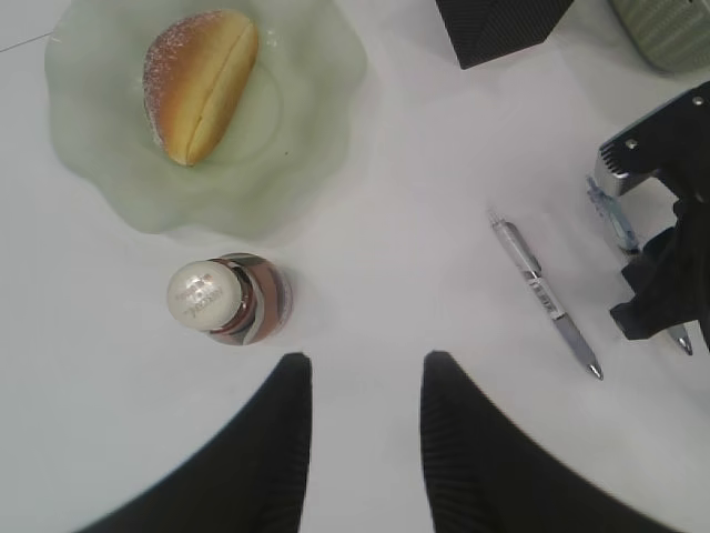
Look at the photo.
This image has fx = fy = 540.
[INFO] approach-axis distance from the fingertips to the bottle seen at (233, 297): 126 millimetres
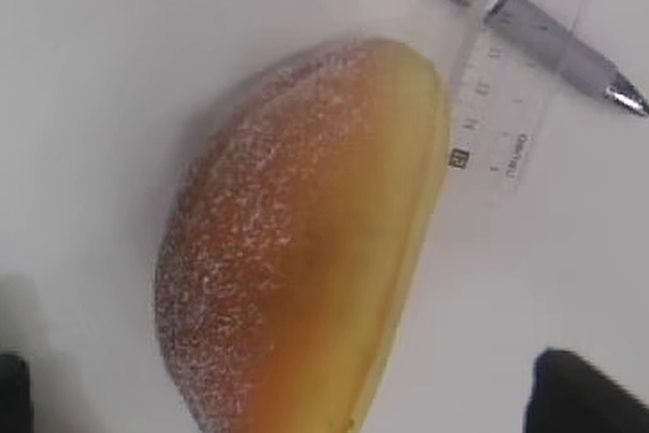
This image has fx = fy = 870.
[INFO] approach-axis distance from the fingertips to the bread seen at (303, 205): 80 millimetres
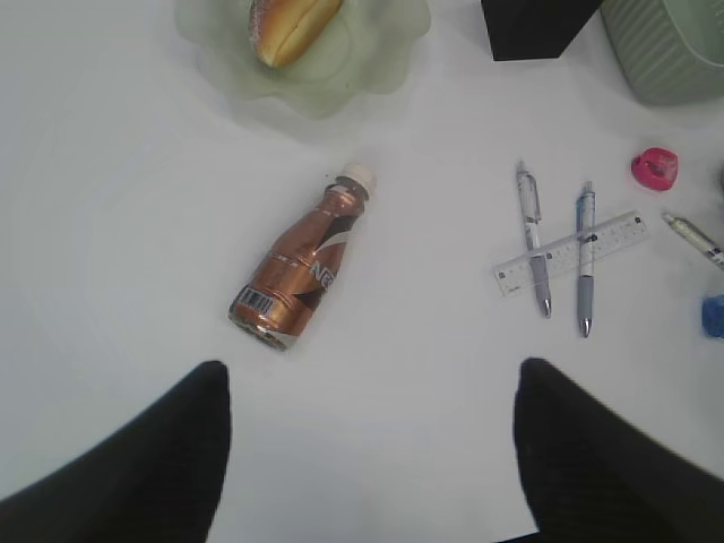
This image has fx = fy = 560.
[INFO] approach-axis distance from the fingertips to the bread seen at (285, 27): 408 millimetres
